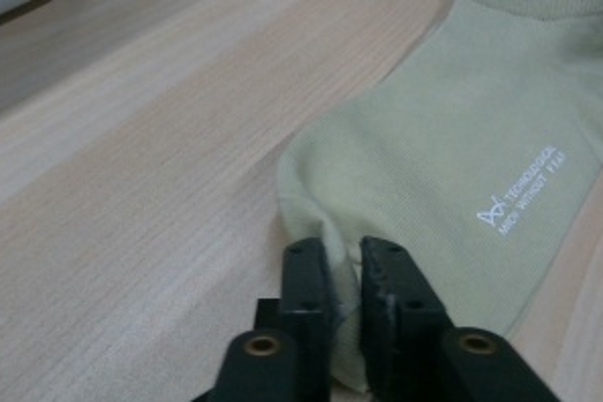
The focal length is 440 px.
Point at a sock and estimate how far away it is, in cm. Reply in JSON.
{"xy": [445, 167], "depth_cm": 12.8}
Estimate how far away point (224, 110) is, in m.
0.14
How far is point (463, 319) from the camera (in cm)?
10.0
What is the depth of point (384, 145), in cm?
12.7
